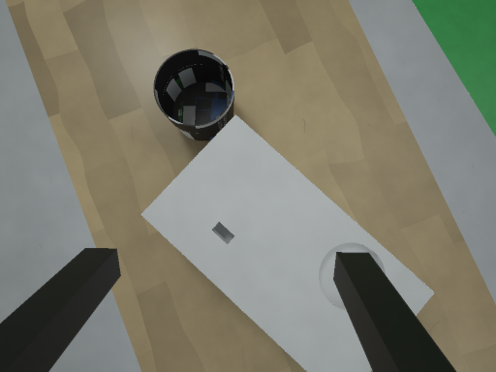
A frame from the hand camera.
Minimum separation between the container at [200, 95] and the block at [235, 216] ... 1.0 cm
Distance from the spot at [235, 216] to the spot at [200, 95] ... 13.9 cm
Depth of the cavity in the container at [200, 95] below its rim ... 5.2 cm
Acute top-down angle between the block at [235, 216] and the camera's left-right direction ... 42°
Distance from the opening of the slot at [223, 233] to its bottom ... 1.6 cm
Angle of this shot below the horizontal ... 84°
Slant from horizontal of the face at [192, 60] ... 88°
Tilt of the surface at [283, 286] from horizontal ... 0°
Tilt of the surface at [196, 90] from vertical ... 90°
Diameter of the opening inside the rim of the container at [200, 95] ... 6.3 cm
